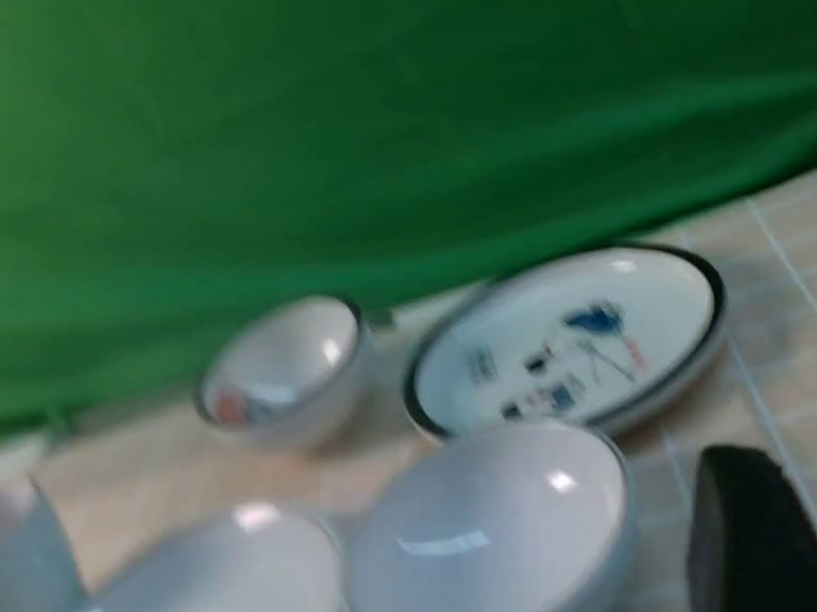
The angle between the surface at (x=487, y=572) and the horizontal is 17°.
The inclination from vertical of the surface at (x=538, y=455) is 35°.
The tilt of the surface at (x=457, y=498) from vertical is 37°.
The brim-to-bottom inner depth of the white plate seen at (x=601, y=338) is 1.8 cm.
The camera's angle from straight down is 67°.
